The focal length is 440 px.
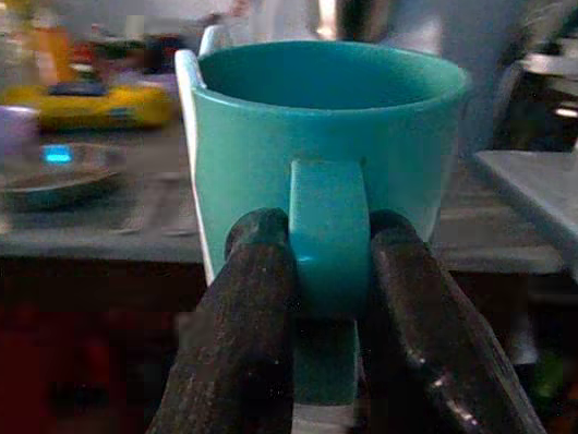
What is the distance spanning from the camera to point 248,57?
163 mm

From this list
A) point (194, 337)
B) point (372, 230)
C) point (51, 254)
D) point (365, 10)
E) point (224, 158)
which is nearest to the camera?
point (194, 337)

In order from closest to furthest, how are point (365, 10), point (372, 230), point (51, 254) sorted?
point (372, 230) < point (51, 254) < point (365, 10)

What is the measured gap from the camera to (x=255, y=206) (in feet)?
0.355

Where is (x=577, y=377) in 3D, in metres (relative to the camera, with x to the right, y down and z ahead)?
(0.557, 0.311, 0.854)

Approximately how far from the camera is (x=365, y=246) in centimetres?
7.7

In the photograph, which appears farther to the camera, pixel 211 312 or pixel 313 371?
pixel 313 371

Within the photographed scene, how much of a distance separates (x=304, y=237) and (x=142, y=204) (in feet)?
1.329

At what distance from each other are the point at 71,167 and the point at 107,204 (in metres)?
0.093

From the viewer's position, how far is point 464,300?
6.8 centimetres

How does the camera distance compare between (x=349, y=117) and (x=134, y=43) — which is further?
(x=134, y=43)

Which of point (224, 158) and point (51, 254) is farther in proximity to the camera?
point (51, 254)

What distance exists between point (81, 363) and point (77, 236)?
0.632 metres

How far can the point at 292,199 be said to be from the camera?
0.087 m

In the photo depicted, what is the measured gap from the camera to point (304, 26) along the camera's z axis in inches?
30.02

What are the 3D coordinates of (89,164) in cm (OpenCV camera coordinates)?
(-23.2, -6.2, 50.9)

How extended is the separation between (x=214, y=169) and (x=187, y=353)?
62 millimetres

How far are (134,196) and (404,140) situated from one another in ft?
1.374

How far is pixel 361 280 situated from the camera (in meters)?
0.077

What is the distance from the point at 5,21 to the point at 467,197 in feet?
3.077

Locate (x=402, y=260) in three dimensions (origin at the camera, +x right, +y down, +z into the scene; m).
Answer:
(0.019, 0.007, 0.073)

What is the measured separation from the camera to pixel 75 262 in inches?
15.00

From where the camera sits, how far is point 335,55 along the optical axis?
167 millimetres
